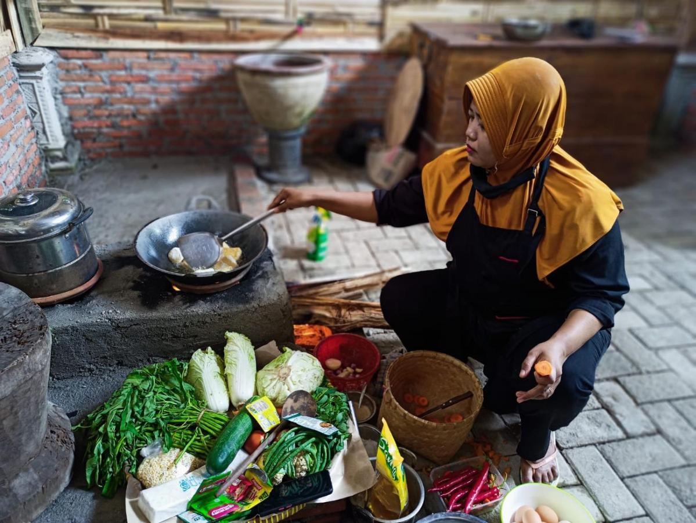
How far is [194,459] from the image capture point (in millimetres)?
2162

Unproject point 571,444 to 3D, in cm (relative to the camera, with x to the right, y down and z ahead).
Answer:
(115, 95, 265)

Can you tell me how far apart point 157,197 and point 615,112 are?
4.55 meters

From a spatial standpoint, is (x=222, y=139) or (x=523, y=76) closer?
(x=523, y=76)

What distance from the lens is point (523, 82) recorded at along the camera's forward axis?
1941 millimetres

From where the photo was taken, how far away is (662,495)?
8.00 ft

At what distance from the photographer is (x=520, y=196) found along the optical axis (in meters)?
2.19

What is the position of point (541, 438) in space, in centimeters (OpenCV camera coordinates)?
(87, 80, 231)

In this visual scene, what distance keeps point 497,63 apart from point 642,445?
3467 mm

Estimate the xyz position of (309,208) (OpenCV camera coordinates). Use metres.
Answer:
(-0.36, -0.49, 4.76)

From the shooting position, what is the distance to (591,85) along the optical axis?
5059 mm

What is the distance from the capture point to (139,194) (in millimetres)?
4344

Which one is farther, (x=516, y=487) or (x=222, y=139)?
(x=222, y=139)

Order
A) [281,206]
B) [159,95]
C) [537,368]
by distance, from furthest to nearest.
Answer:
1. [159,95]
2. [281,206]
3. [537,368]

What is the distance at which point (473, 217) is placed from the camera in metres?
2.34

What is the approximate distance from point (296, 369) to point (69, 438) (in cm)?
103

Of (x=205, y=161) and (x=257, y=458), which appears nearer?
(x=257, y=458)

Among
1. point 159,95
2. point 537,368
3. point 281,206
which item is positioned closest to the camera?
point 537,368

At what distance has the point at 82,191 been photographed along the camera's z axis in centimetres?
377

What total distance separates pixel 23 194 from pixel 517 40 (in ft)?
13.9

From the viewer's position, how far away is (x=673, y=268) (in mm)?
4258

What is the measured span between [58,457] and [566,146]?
16.9 ft

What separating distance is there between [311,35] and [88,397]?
399 centimetres
